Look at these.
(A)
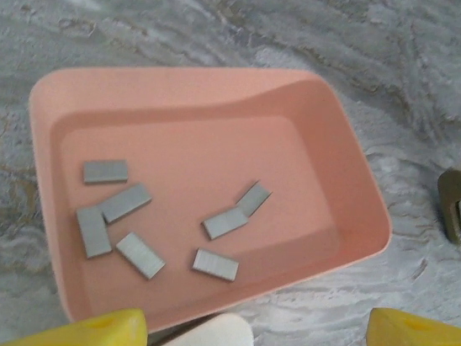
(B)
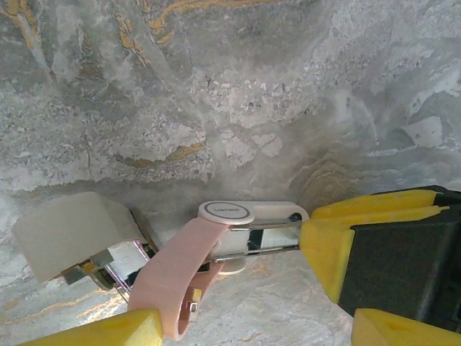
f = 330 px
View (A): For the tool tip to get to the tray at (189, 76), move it 0.039 m left, 0.055 m up and 0.135 m forward.
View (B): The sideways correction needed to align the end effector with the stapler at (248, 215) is 0.004 m left.
